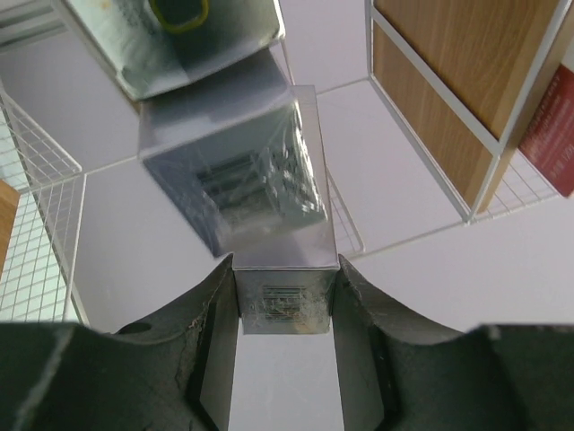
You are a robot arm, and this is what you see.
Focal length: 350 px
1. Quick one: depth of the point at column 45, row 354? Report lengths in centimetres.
~3.3 centimetres
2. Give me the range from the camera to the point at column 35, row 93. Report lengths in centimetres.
~45.3 centimetres
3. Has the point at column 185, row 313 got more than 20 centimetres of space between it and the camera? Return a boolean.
false
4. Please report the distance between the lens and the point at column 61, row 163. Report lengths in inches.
~17.8 inches
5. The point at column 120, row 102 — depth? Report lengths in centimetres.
~46.2 centimetres
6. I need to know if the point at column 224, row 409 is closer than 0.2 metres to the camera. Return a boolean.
true
